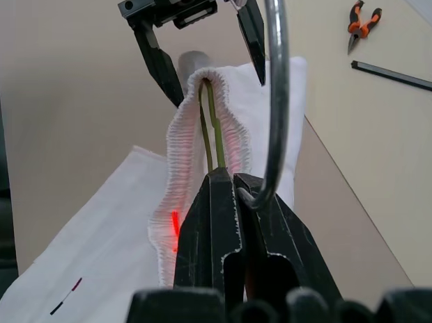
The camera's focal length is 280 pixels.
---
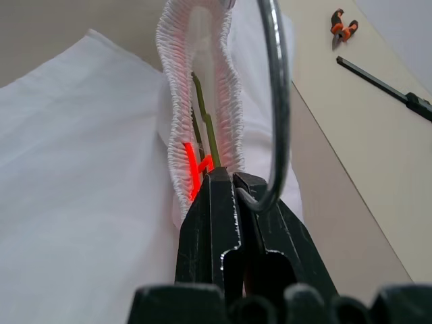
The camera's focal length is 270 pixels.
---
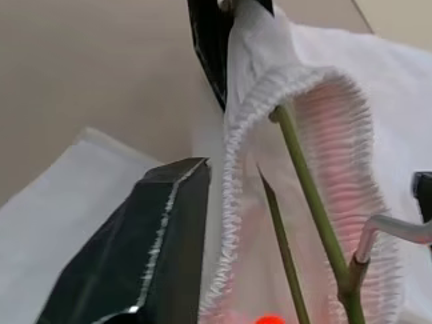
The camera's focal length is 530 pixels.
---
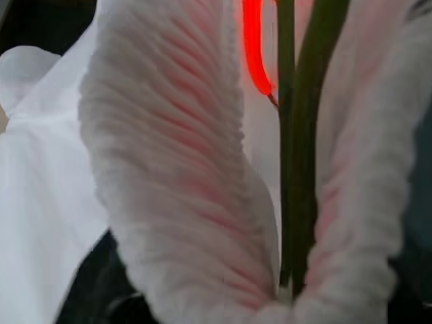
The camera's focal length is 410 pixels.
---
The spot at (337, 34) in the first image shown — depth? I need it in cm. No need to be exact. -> Approximately 49 centimeters
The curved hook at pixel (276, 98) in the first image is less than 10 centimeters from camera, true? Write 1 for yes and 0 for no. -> 1
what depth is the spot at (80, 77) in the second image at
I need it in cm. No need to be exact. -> Approximately 22 centimeters
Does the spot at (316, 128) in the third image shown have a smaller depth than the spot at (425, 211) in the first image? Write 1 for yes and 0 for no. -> 1
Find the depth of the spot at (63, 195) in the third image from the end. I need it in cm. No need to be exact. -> Approximately 17 centimeters
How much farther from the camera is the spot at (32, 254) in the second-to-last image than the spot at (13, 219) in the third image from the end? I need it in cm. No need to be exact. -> 9 centimeters
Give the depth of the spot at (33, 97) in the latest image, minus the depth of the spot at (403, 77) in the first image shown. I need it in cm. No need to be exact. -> -18 centimeters
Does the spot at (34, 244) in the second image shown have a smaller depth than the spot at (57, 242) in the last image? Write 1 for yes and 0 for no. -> 1
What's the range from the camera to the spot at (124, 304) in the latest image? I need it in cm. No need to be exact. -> Approximately 7 centimeters
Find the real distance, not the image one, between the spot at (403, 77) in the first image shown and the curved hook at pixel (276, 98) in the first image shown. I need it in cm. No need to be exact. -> Approximately 51 centimeters
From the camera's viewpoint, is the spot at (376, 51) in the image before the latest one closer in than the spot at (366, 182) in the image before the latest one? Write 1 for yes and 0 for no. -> 0
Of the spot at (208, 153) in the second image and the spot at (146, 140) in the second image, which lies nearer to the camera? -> The spot at (208, 153) in the second image
